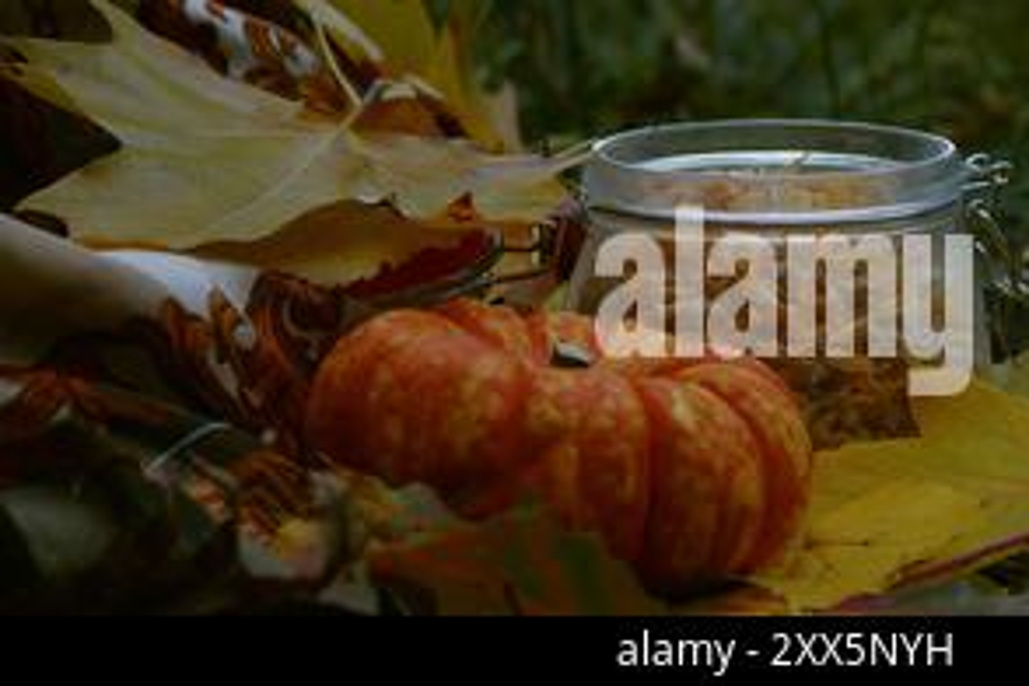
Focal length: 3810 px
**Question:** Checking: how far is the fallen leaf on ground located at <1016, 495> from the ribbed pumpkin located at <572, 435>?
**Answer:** roughly 115 mm

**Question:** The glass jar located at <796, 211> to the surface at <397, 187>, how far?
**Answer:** roughly 101 mm

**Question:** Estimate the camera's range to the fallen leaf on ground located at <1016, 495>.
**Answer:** roughly 925 mm

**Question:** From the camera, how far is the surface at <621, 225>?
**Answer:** roughly 972 mm

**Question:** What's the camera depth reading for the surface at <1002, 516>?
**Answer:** roughly 909 mm

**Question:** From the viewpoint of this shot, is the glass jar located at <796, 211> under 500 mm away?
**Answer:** no

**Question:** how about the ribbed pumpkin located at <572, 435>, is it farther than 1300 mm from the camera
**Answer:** no

